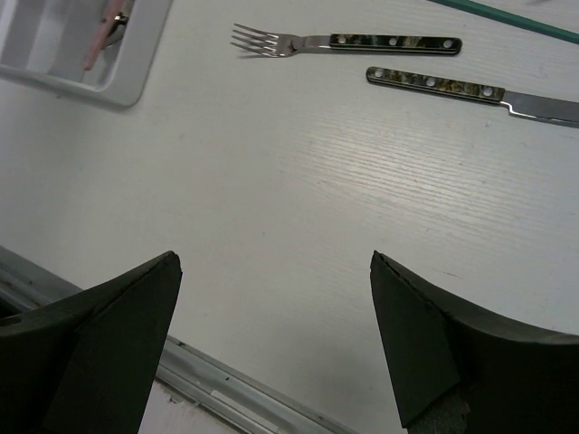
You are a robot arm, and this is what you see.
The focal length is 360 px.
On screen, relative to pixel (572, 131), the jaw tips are lower.
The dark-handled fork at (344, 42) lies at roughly 0.327 meters from the camera.
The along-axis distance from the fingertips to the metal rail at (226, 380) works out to 0.018 meters.
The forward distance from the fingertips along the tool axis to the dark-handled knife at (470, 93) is 0.188 meters.
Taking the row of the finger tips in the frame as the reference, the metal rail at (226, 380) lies below it.
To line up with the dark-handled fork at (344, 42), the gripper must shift right.
